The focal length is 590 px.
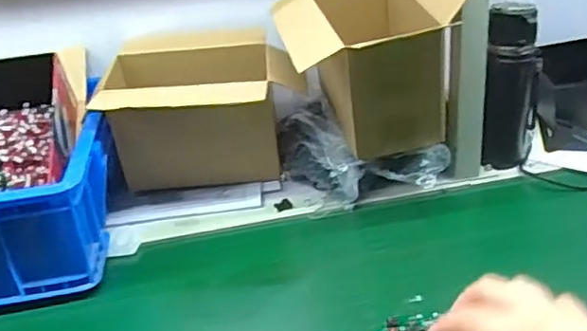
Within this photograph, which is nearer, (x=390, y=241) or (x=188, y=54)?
(x=390, y=241)

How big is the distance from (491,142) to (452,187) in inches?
3.81

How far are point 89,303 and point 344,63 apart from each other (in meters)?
0.427

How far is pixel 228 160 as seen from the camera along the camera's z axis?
886mm

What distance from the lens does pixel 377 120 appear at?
0.758m

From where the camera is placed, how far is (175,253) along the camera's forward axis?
798mm

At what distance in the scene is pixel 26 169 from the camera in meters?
0.746

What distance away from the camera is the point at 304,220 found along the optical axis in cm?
81.1

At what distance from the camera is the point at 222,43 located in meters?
0.921

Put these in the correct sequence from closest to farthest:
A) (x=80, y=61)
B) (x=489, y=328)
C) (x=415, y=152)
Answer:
(x=489, y=328)
(x=415, y=152)
(x=80, y=61)

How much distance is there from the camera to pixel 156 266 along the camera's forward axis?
0.787 m

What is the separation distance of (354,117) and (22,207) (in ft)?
1.282

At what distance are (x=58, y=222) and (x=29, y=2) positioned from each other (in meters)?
0.830

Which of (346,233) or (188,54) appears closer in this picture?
(346,233)

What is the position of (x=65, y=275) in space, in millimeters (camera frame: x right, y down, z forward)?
(-256, 124, 693)

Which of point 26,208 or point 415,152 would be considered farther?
point 415,152

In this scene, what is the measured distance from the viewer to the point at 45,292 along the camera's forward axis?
0.707m

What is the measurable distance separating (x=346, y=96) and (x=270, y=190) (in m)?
0.220

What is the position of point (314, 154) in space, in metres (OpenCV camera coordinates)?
(0.031, -0.016, 0.839)

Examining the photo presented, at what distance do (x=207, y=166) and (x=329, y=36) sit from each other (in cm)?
29.2

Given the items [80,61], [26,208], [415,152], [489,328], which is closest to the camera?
[489,328]

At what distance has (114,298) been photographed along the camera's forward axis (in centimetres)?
75.6

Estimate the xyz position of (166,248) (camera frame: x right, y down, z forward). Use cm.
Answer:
(-16.7, 10.9, 80.0)
